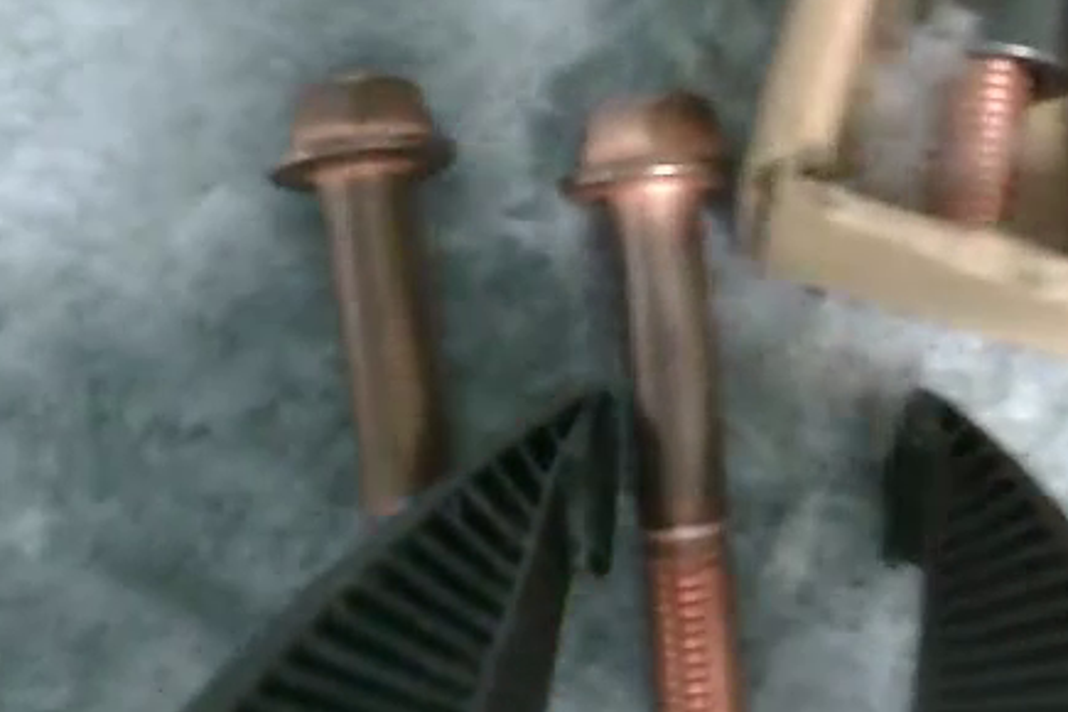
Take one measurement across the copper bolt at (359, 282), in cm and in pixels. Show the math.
Actual size ≈ 4.0 cm
Endpoints: (357, 437), (363, 74)
Apparent size = √((363 - 357)² + (437 - 74)²) = 363 px
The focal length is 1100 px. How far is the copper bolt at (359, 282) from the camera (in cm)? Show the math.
Depth = focal length × actual size / apparent size = 1100 × 4.0 / 363 = 12.1 cm
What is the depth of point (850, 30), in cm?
8.2
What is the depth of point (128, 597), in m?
0.123
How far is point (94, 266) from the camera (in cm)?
13.1
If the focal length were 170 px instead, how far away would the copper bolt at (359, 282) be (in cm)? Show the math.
Depth = focal length × actual size / apparent size = 170 × 4.0 / 363 = 1.9 cm
